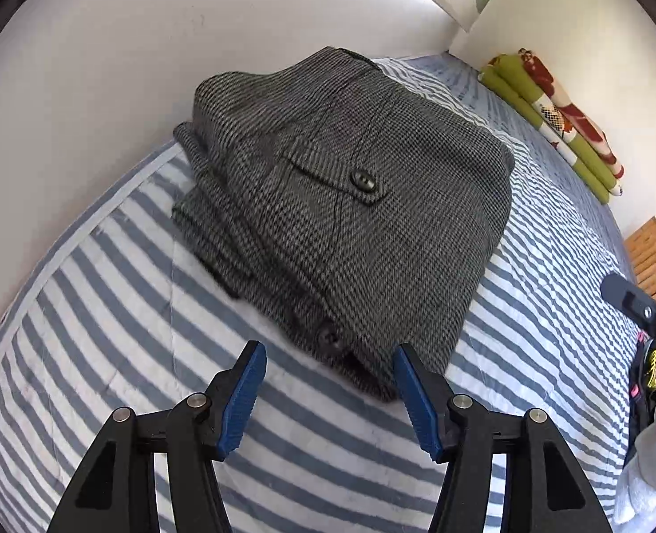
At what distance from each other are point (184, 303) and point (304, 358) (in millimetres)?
90

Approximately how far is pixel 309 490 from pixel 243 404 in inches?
4.27

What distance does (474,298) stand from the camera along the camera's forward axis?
9.31 inches

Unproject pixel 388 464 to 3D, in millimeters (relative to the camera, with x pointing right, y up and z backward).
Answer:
(42, -136, -148)

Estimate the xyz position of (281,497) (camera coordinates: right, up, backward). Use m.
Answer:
(-0.029, -0.143, -0.123)

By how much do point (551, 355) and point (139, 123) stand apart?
0.494 meters

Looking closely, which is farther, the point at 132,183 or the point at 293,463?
the point at 132,183

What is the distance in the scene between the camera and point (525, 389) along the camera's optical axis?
0.204m

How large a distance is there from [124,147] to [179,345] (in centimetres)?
17.6

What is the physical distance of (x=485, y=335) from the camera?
22.1 centimetres

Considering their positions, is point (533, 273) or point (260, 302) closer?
point (260, 302)

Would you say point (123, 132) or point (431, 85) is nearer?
point (123, 132)

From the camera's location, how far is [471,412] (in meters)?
0.062

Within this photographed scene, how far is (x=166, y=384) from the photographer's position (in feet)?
0.456

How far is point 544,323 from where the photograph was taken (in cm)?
25.4

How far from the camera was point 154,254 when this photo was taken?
177 mm

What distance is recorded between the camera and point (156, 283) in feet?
0.550

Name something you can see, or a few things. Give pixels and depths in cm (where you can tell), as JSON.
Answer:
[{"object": "striped bedcover", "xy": [120, 336], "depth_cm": 14.2}, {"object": "buttoned back pocket", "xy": [342, 179]}, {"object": "white wall", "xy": [107, 61]}]
